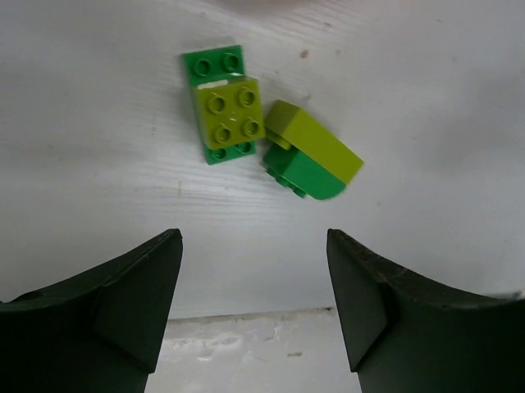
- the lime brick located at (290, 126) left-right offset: Right 0.021m.
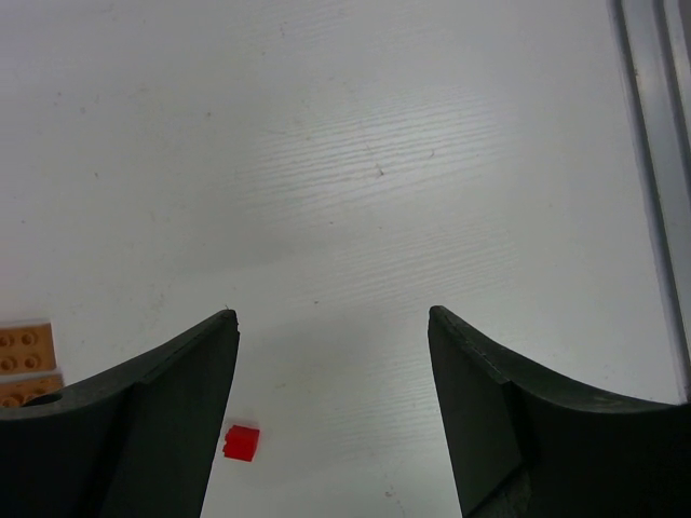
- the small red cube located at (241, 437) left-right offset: Left 0.067m.
